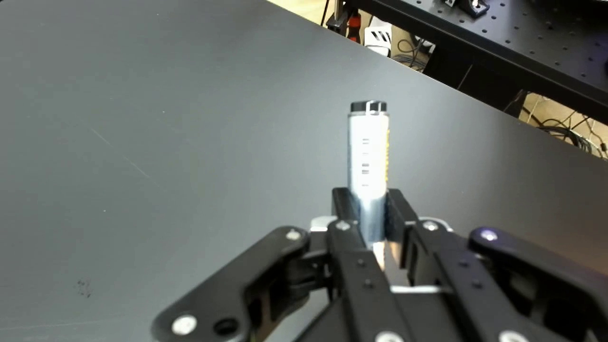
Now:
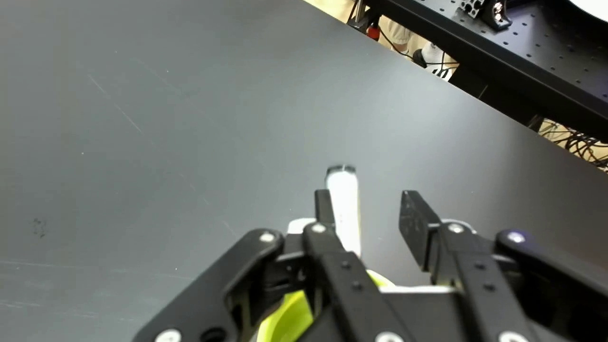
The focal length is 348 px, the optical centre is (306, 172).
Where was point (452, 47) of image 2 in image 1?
[434, 38]
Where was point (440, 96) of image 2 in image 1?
[424, 93]
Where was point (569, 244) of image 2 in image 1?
[553, 230]
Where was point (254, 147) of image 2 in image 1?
[258, 178]
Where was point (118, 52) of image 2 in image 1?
[112, 99]
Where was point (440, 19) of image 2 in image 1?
[417, 12]
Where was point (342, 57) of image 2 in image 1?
[327, 68]
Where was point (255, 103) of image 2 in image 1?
[251, 132]
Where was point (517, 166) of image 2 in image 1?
[503, 159]
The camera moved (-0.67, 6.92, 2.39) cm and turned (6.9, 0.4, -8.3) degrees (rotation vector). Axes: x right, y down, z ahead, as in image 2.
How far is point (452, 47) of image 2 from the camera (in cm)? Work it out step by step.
Match in image 1: (434, 38)
Lens distortion: small
Without the rotation = (434, 38) rotated by (-6.9, -0.4, 8.3) degrees = (441, 103)
Disparity in y = 103 − 47 = 56 px
Pixels from centre = 103 − 172 = -69 px
Depth = (focal length × move down − pixels from centre × move ahead) ÷ disparity = (348 × 6.92 − (-69) × 2.39) ÷ 56 = (2408.16 − (-164.91)) ÷ 56 = 2573.07 ÷ 56 = 45.9 cm
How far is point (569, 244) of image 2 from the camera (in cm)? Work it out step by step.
Match in image 1: (553, 230)
Lens distortion: small
Without the rotation = (553, 230) rotated by (-6.9, -0.4, 8.3) degrees = (543, 310)
Disparity in y = 310 − 244 = 66 px
Pixels from centre = 310 − 172 = 138 px
Depth = (focal length × move down − pixels from centre × move ahead) ÷ disparity = (348 × 6.92 − 138 × 2.39) ÷ 66 = (2408.16 − 329.82) ÷ 66 = 2078.34 ÷ 66 = 31.5 cm
